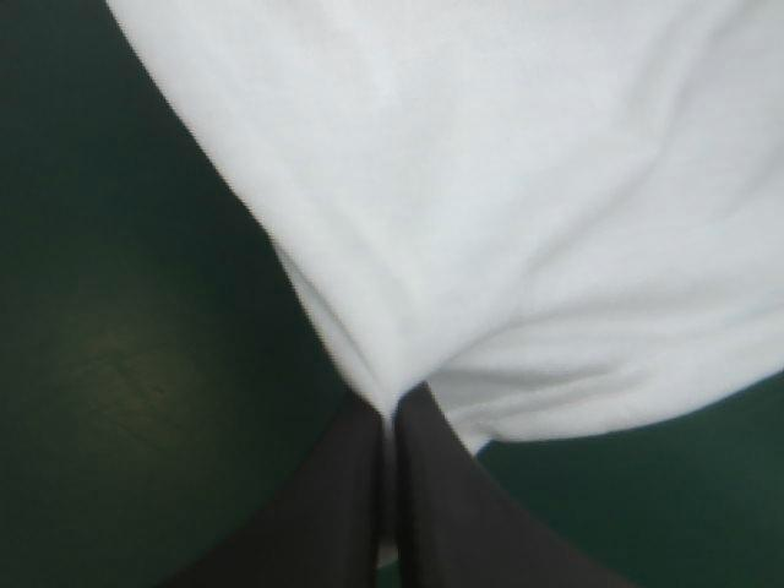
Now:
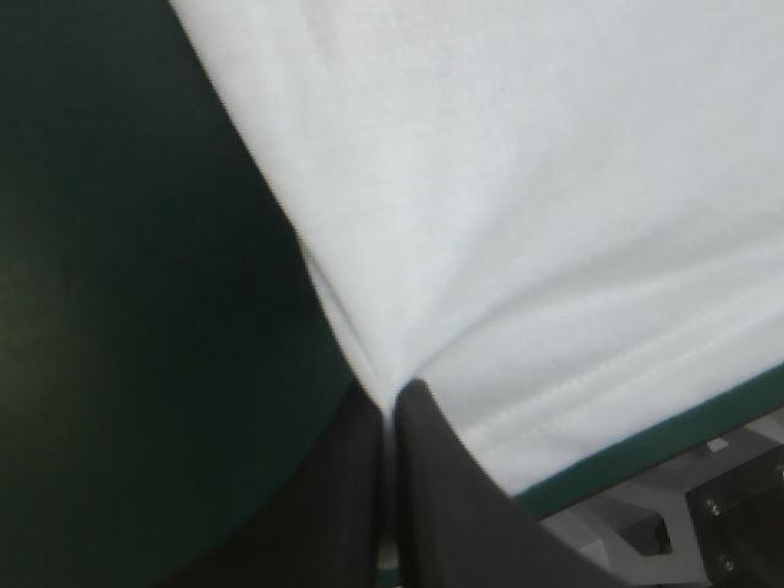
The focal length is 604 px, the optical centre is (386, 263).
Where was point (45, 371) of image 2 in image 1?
out of view
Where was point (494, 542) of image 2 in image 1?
on the gripper
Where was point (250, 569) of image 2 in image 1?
on the gripper
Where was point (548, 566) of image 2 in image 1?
on the gripper
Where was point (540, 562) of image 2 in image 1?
on the gripper
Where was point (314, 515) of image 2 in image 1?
on the gripper
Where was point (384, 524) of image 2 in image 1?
on the gripper
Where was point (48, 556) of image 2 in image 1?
out of view
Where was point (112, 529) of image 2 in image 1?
out of view
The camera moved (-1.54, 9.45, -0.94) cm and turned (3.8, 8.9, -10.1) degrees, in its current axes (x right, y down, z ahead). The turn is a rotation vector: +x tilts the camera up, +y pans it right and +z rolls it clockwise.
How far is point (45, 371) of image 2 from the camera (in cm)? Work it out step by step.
In image 1: out of view, so can't triangulate
Depth ≈ 20.7 cm
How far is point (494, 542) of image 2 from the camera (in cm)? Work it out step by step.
In image 1: it moves with the camera, so can't triangulate
Depth ≈ 6.6 cm
